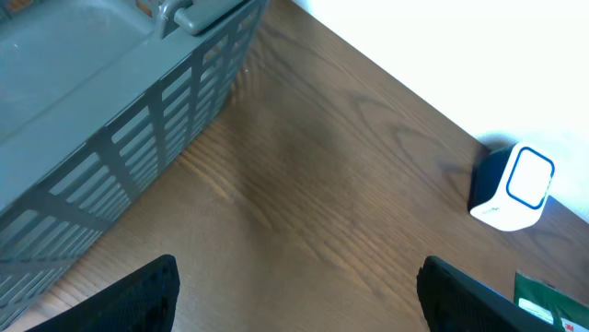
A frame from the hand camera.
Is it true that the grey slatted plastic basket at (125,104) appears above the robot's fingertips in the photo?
Yes.
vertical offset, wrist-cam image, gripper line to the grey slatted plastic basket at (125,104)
Estimate: 4.4 centimeters up.
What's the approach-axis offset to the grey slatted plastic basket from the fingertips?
4.0 centimeters ahead.
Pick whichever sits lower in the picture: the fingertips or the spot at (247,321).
The spot at (247,321) is lower in the picture.
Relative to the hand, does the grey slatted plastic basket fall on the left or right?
Left, as far as I can tell.
